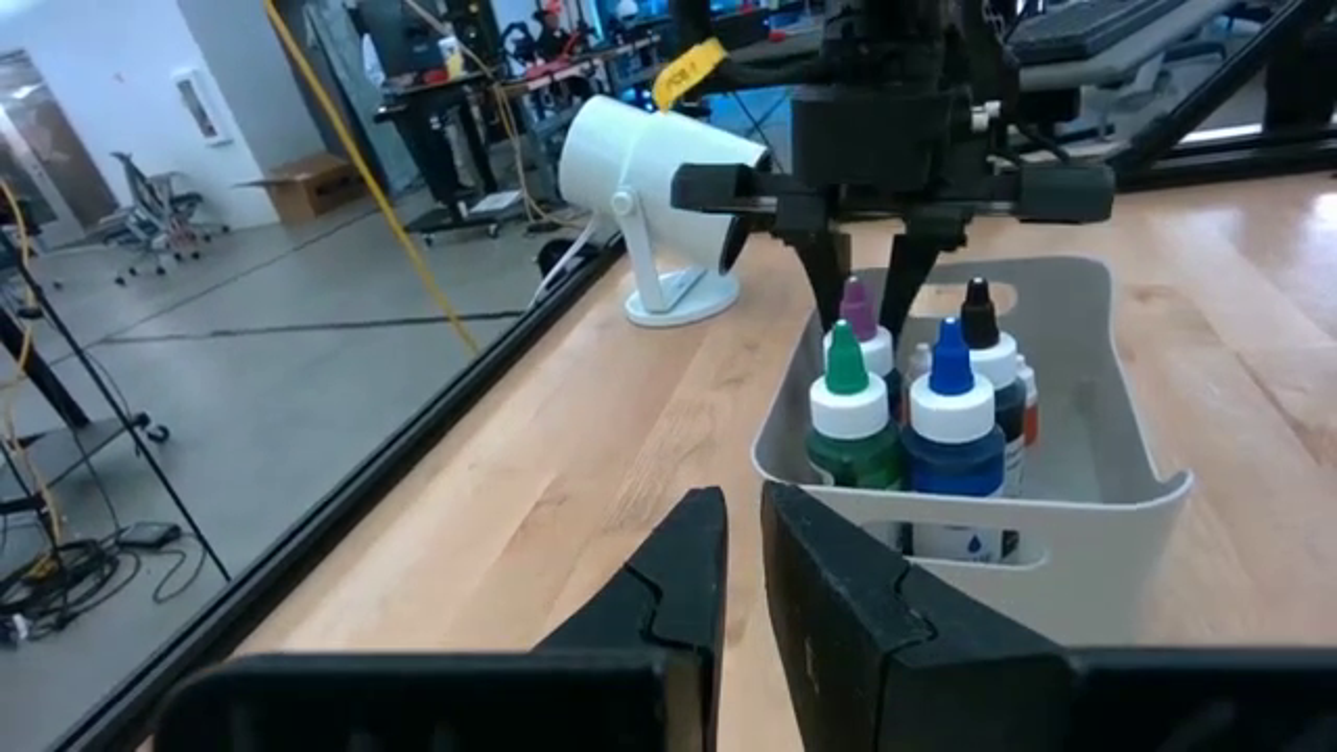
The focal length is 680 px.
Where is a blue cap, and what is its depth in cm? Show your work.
Pixel: (949, 377)
Endpoints: (950, 318), (950, 393)
Size in the image = 393 - 318 = 75 px
Actual size: about 2.6 cm
Distance = focal length * actual size / size in the image = 680 * 2.6 / 75 = 23.6 cm
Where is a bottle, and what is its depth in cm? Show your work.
Pixel: (851, 437)
Endpoints: (811, 404), (886, 404)
Size in the image = 886 - 811 = 75 px
Actual size: about 2.7 cm
Distance = focal length * actual size / size in the image = 680 * 2.7 / 75 = 24.5 cm
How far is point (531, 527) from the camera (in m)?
0.379
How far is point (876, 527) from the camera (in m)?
0.236
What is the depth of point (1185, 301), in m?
0.433
